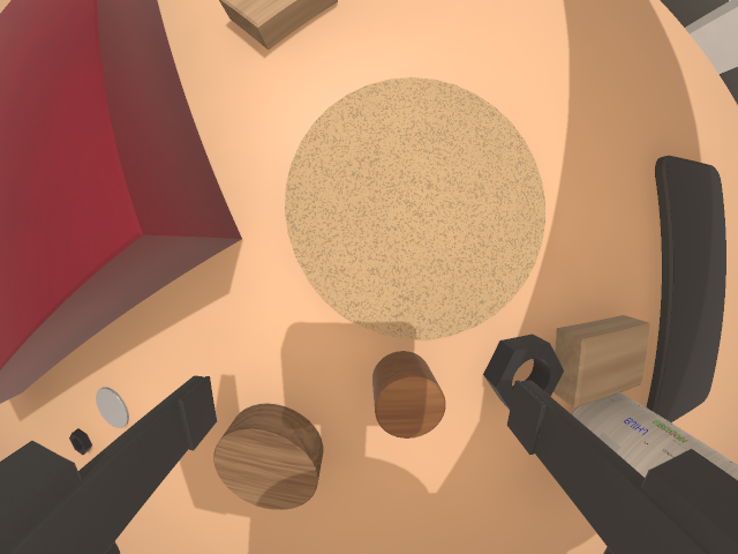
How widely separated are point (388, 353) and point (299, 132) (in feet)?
0.28

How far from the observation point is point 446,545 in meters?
0.13

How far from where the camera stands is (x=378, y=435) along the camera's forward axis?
0.12 m

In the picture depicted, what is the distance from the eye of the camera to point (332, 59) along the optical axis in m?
0.10

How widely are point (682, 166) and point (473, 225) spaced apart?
0.426 feet

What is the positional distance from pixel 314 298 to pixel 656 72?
0.22 meters

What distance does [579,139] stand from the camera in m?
0.11

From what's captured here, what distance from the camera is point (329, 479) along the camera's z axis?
12.0 cm

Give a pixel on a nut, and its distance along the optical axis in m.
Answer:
(514, 357), 0.102 m

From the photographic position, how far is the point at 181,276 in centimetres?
11.0

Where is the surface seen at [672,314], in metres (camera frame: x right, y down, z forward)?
(0.151, 0.019, 0.109)

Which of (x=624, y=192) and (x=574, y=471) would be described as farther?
(x=624, y=192)

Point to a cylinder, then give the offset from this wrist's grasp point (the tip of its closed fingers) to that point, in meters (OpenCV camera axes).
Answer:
[270, 457], offset (-0.032, 0.023, 0.007)

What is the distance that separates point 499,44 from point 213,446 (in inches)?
8.39

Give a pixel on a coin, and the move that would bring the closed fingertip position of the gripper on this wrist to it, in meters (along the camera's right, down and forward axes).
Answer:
(112, 407), offset (-0.123, 0.024, 0.023)

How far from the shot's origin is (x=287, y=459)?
0.10m

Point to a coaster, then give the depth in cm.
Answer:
(415, 208), 10.6 cm

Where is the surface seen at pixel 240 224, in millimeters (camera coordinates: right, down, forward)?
(-46, -19, 109)

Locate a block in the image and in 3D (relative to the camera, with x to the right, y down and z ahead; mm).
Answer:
(601,358), at (87, 31, 97)

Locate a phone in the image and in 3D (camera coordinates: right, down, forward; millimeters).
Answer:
(688, 285), at (165, 4, 108)

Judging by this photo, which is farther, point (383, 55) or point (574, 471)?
point (383, 55)

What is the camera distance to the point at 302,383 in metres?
0.12
